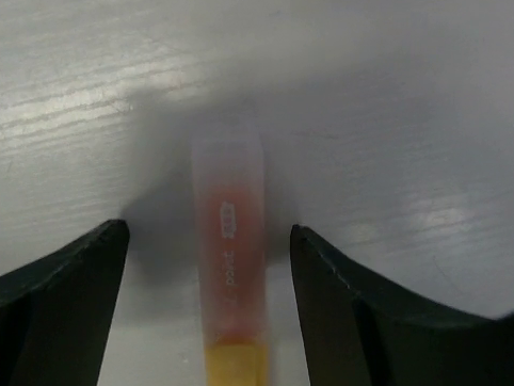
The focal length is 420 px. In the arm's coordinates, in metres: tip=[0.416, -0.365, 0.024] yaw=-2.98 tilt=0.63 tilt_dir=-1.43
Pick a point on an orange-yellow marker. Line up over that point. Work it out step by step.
Orange-yellow marker: pixel (226, 155)
Going straight down, the gripper lands at: (206, 232)
Error right in the image: about 0.006 m
Error up in the image: about 0.027 m
Image right, in the arm's axes = (cos(yaw), sin(yaw)) = (cos(-2.98), sin(-2.98)) = (-0.987, -0.161)
Image up, in the arm's axes = (-sin(yaw), cos(yaw)) = (0.161, -0.987)
Move = error right * image right + error up * image up = 0.006 * (-0.987, -0.161) + 0.027 * (0.161, -0.987) = (-0.002, -0.028) m
Target = tip + move = (0.416, -0.365) + (-0.002, -0.028) = (0.414, -0.393) m
Length of the move = sqrt((-0.002)^2 + (-0.028)^2) = 0.028 m
Lined up already (within 0.02 m)? 0.028 >= 0.02, so no
